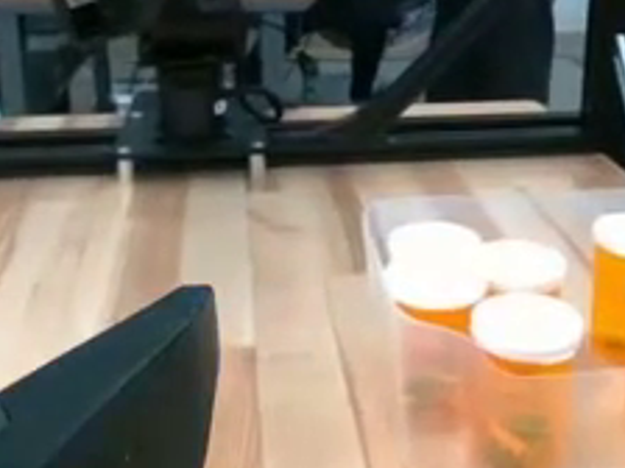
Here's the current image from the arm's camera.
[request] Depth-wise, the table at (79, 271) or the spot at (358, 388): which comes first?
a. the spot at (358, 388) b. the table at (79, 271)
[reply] a
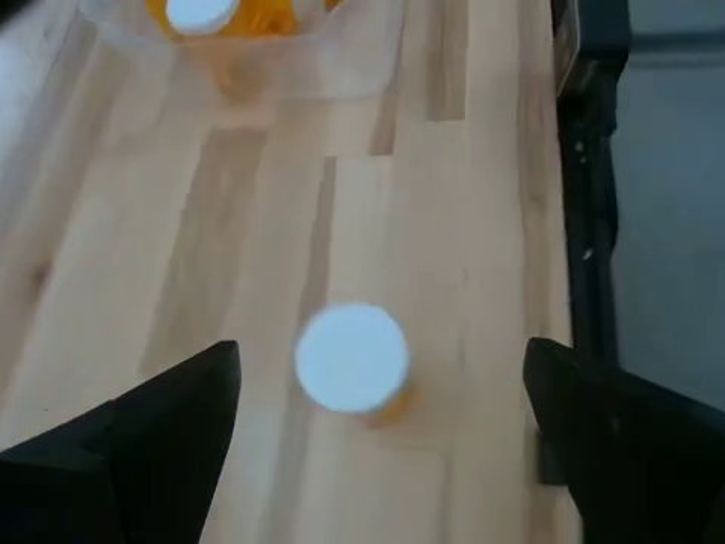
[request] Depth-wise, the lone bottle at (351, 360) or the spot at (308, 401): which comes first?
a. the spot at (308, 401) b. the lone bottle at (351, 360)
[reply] b
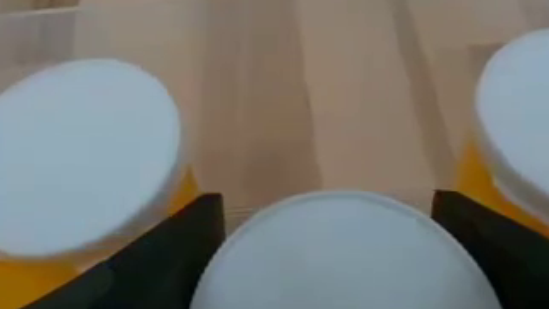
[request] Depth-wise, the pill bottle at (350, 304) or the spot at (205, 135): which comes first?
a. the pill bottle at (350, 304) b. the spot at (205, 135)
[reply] a
